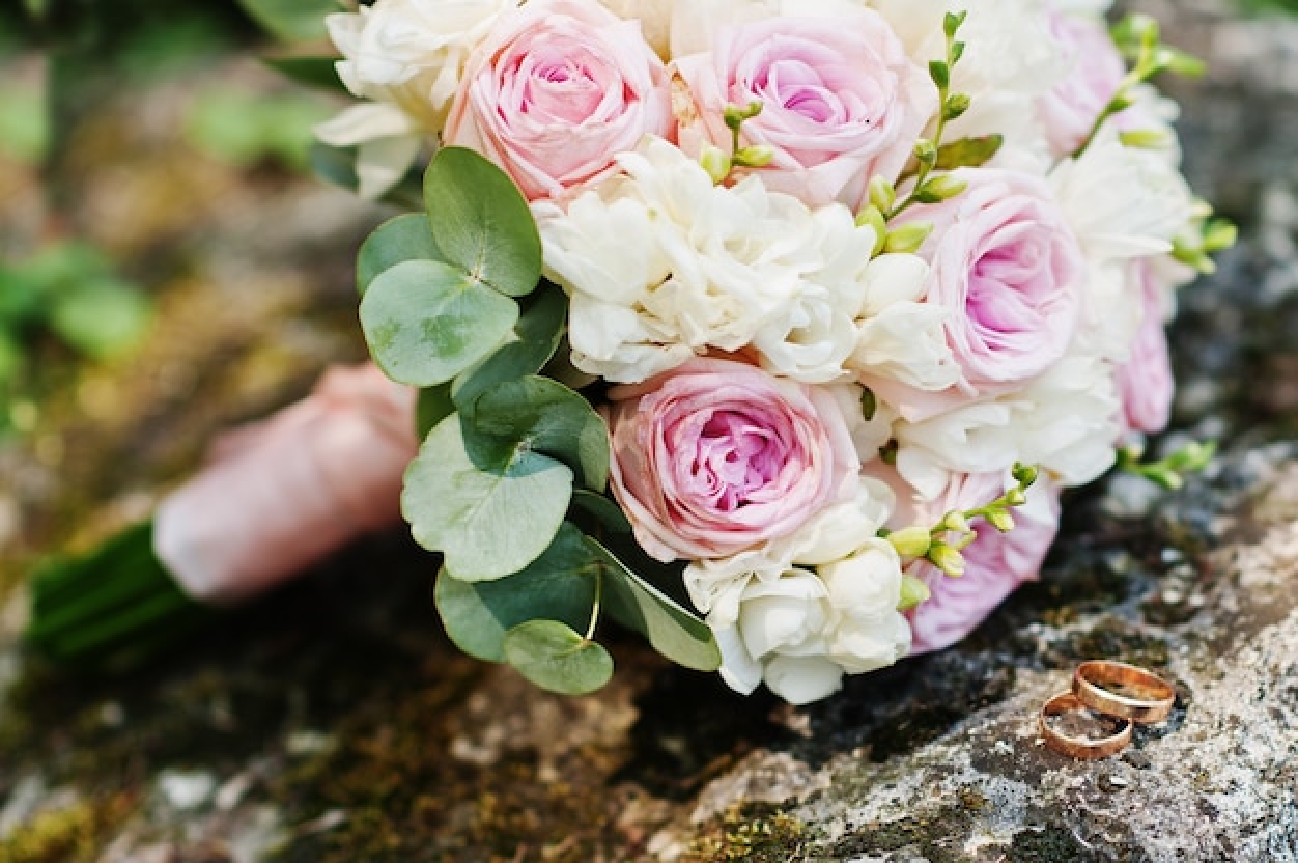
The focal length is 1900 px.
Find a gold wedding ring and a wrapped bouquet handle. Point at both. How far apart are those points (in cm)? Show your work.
Gold wedding ring: at (1122, 691), depth ≈ 38.7 cm
Wrapped bouquet handle: at (239, 519), depth ≈ 49.5 cm
Offset in the image plane ≈ 20.6 cm
Depth offset = 49.5 - 38.7 = 10.8 cm
Distance = √(offset in the image plane² + depth offset²) = √(20.6² + 10.8²) = 23.3 cm
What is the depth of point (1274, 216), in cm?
53.1
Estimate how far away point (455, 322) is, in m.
0.358
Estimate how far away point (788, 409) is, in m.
0.360
